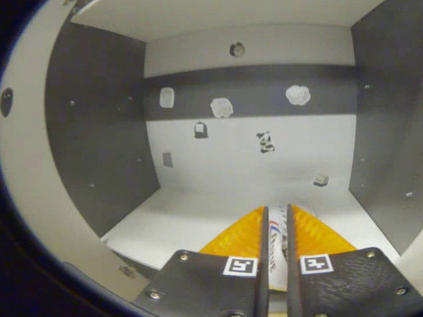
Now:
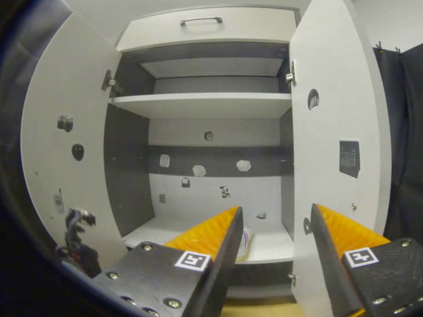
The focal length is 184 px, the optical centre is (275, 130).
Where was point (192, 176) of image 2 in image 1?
[210, 119]
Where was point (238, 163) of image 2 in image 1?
[289, 92]
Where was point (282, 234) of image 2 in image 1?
[354, 212]
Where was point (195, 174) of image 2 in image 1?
[216, 114]
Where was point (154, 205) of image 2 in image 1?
[157, 172]
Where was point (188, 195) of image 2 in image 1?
[206, 151]
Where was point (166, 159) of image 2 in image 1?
[168, 95]
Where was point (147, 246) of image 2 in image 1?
on the gripper
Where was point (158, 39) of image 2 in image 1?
out of view
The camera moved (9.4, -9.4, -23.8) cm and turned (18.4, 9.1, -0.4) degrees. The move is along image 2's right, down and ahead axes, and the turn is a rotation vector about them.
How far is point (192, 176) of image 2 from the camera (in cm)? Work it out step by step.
Match in image 1: (210, 119)
Lens distortion: too large to triangulate
Depth by eye ≈ 57.0 cm
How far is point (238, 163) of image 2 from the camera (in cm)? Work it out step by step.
Match in image 1: (289, 92)
Lens distortion: too large to triangulate
Depth by eye ≈ 60.4 cm
